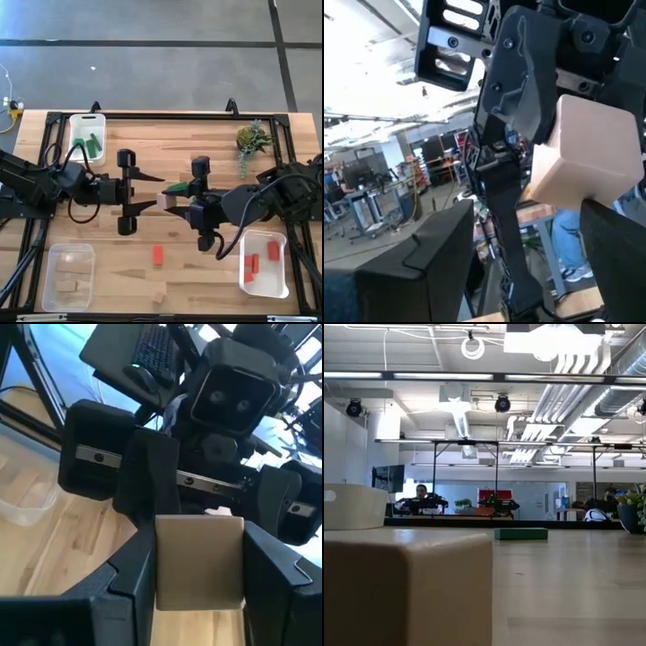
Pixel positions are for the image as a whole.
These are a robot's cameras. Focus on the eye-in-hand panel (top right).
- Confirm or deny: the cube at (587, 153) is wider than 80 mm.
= No
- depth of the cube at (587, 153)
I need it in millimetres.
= 96
